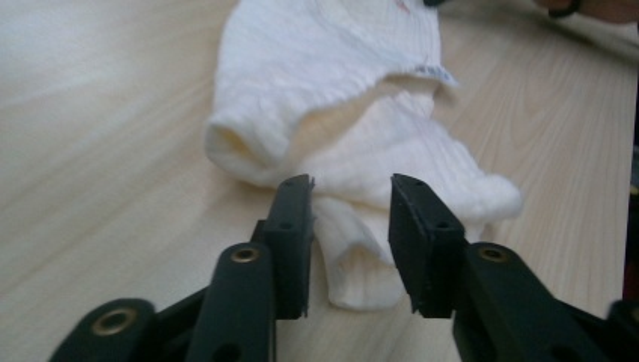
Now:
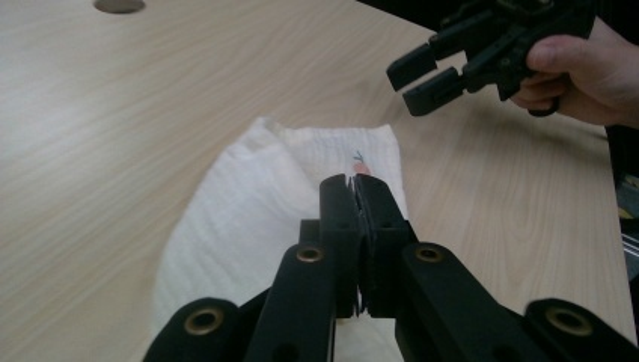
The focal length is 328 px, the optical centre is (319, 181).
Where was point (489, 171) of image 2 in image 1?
[516, 45]
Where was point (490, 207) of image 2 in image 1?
[513, 68]
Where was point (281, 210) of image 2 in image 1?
[324, 30]
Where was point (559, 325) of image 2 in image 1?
on the gripper
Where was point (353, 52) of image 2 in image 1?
out of view
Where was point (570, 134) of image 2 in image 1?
[602, 37]
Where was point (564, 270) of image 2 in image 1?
[573, 120]
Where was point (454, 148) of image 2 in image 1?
[486, 24]
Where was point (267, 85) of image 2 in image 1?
out of view
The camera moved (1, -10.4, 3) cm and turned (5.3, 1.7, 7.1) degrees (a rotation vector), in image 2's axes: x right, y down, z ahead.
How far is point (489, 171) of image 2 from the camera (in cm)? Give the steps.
Match in image 1: (516, 45)
Lens distortion: small
With the camera's turn undone = (516, 45) rotated by (-5.3, -1.7, -7.1) degrees = (481, 60)
Shift in y = 60 − 171 = -111 px
Pixels from centre = 60 − 181 = -121 px
Depth = (focal length × move down − pixels from centre × move ahead) ÷ shift = (328 × (-10.4) − (-121) × 3) ÷ (-111) = (-3411.2 − (-363)) ÷ (-111) = -3048.2 ÷ (-111) = 27.5 cm
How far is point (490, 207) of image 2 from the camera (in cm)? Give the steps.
Match in image 1: (513, 68)
Lens distortion: small
With the camera's turn undone = (513, 68) rotated by (-5.3, -1.7, -7.1) degrees = (482, 81)
Shift in y = 81 − 207 = -126 px
Pixels from centre = 81 − 181 = -100 px
Depth = (focal length × move down − pixels from centre × move ahead) ÷ shift = (328 × (-10.4) − (-100) × 3) ÷ (-126) = (-3411.2 − (-300)) ÷ (-126) = -3111.2 ÷ (-126) = 24.7 cm
